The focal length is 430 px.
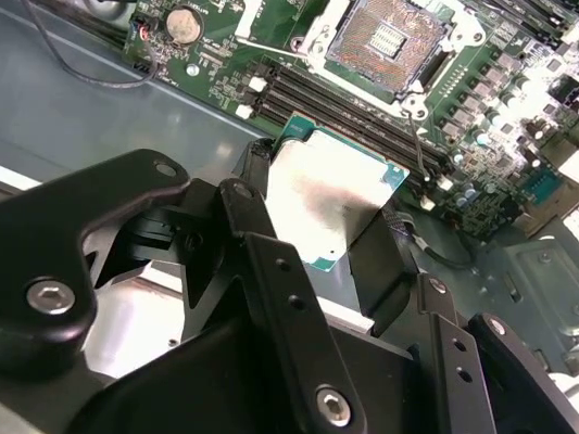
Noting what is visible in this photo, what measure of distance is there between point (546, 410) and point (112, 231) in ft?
0.331

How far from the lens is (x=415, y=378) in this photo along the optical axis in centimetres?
9.0

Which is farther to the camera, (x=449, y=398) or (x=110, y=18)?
(x=110, y=18)

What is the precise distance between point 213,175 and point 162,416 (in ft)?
0.603

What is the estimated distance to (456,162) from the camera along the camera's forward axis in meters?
0.301

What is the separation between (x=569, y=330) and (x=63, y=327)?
0.836 ft

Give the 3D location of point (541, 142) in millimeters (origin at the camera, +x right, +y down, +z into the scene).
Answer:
(175, -52, 297)

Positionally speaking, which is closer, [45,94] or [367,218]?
[367,218]

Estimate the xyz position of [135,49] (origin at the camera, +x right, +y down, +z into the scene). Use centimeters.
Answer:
(-9.7, -10.5, 26.8)

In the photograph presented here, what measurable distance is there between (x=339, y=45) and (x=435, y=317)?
206 millimetres

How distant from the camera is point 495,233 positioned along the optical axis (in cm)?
33.9

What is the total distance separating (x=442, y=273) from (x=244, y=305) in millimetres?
227

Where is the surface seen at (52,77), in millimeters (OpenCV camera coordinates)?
(-128, -76, 231)

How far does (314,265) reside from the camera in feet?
0.552

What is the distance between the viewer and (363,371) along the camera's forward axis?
0.276 ft

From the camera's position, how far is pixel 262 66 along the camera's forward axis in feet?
0.867

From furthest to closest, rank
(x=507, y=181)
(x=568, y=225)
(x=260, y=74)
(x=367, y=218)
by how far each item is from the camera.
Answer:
(x=507, y=181) > (x=568, y=225) > (x=260, y=74) > (x=367, y=218)

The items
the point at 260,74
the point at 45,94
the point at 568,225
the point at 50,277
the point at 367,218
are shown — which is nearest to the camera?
the point at 50,277

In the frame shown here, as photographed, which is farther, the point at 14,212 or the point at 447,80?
the point at 447,80

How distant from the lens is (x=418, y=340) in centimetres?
10.1

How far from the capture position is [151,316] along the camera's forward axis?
16.16 inches

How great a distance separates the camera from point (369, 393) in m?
0.080

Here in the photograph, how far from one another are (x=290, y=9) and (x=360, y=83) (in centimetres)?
6.3
